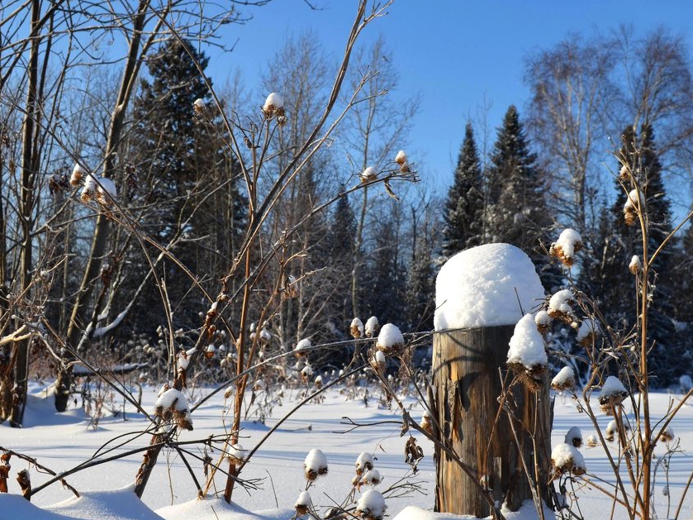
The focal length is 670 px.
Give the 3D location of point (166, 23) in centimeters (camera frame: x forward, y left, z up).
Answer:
(210, 57, 75)

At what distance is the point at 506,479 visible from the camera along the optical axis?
199 cm

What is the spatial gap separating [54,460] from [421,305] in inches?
699

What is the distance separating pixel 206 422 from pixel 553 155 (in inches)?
532

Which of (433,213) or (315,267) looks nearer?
(315,267)

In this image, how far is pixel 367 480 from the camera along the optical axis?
8.00 feet

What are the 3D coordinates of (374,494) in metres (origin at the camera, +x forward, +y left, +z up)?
(1.89, -0.08, -0.66)

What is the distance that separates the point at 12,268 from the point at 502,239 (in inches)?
523

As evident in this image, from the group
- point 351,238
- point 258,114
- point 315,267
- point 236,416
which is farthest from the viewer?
point 351,238

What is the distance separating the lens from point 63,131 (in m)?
3.84

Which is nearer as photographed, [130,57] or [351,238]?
[130,57]

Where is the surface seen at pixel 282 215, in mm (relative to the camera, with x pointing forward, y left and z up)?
(14084, 1366, 945)

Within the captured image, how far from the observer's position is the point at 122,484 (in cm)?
282

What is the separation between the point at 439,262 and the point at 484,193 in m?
2.56

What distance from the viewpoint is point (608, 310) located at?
1652 cm

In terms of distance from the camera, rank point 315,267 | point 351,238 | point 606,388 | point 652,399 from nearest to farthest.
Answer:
point 606,388, point 652,399, point 315,267, point 351,238

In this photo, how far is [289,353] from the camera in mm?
2103

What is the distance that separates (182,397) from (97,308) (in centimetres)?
419

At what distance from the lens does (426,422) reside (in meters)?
2.23

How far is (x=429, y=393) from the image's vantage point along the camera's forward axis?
214 centimetres

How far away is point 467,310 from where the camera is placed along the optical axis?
208 cm

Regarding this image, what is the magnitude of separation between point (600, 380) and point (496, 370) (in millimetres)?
395

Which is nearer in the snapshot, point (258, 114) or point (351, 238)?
point (258, 114)
